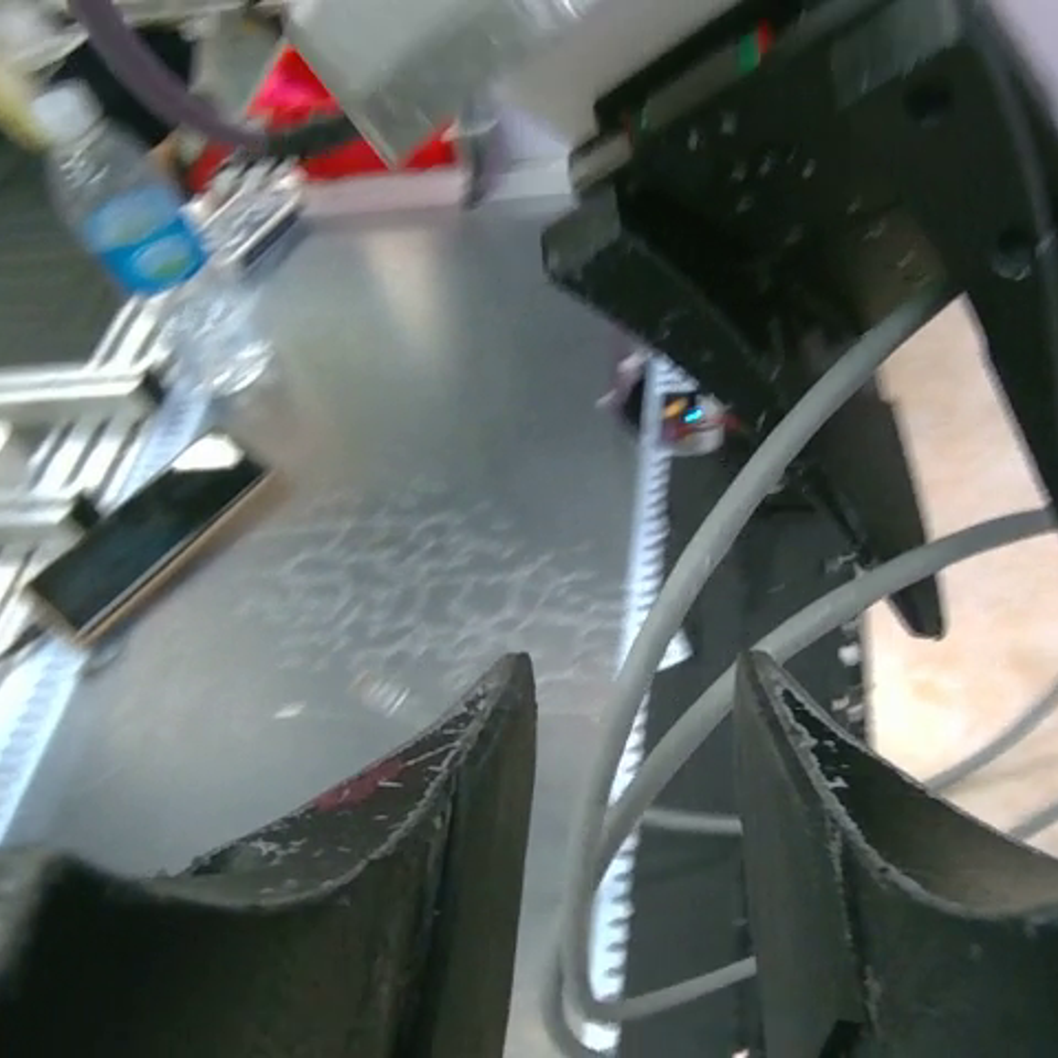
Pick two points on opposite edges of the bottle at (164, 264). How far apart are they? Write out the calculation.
Actual size ≈ 23.0 cm
Edge pixels: (39, 96), (251, 380)
Apparent size = sqrt((251 - 39)^2 + (380 - 96)^2) = 354 px
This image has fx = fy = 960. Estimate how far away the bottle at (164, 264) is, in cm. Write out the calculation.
Distance = focal length * actual size / apparent size = 960 * 23.0 / 354 = 62.4 cm
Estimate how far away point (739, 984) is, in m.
0.426
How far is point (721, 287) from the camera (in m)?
0.182
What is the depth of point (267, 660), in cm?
56.8
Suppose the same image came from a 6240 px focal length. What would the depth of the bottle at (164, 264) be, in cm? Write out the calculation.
Distance = focal length * actual size / apparent size = 6240 * 23.0 / 354 = 405.4 cm
